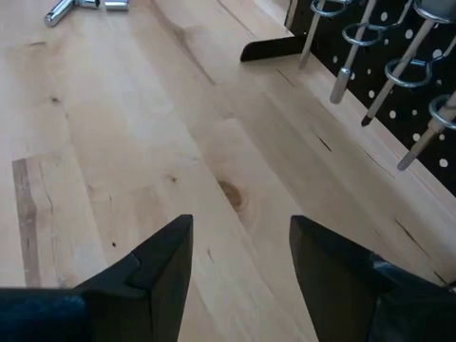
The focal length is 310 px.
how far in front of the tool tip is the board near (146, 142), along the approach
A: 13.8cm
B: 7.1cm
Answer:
A
